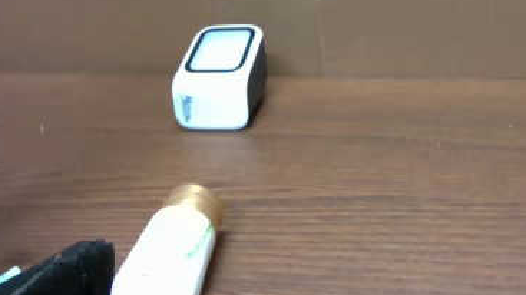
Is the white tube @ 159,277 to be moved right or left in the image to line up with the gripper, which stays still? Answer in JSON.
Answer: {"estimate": "right"}
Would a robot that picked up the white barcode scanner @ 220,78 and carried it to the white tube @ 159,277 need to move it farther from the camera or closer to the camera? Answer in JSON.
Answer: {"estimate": "closer"}
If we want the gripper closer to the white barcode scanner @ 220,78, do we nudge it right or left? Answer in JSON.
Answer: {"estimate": "left"}
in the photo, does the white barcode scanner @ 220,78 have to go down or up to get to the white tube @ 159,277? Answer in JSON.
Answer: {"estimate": "down"}
